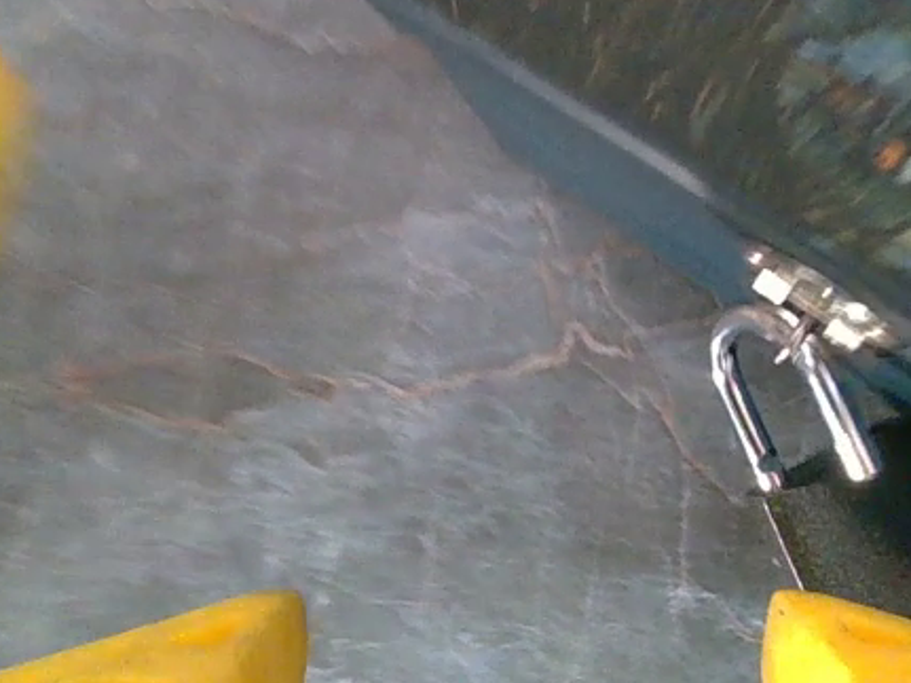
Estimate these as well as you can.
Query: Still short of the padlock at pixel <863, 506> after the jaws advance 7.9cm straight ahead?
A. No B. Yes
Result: A.
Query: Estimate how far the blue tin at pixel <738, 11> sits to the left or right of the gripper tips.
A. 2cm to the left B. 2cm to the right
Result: B.
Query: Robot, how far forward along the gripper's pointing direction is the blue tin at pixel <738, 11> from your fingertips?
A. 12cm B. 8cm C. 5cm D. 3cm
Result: D.
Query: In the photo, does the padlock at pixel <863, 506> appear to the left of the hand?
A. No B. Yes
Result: A.
